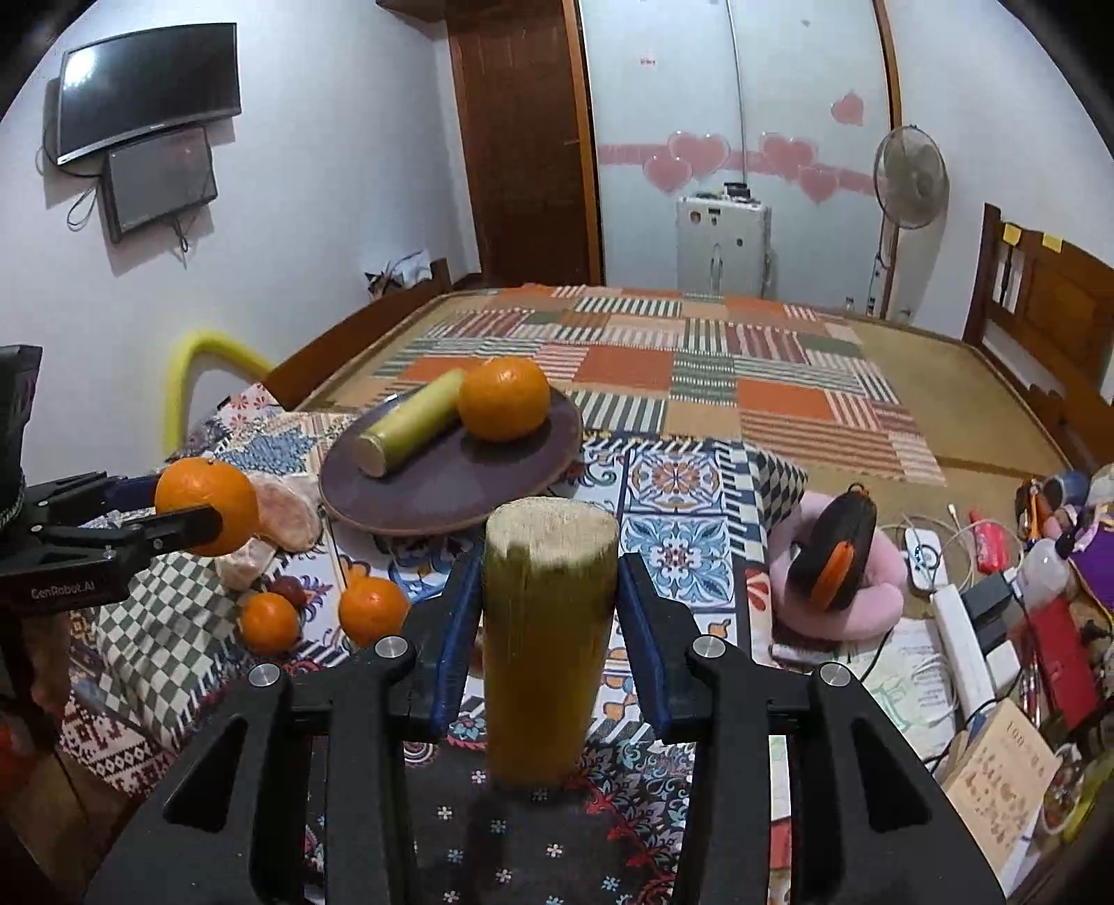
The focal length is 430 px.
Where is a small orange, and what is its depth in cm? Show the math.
Location: (505, 397)
Edges: (458, 399), (549, 399)
Apparent size = 549 − 458 = 91 px
Real size ≈ 6.4 cm
Depth = focal length × real size ÷ apparent size = 430 × 6.4 ÷ 91 = 30.2 cm
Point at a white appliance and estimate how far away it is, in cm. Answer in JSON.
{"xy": [721, 234], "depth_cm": 139.2}
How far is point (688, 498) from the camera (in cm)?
26.5
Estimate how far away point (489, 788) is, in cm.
13.9
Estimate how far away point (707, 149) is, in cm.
146.5
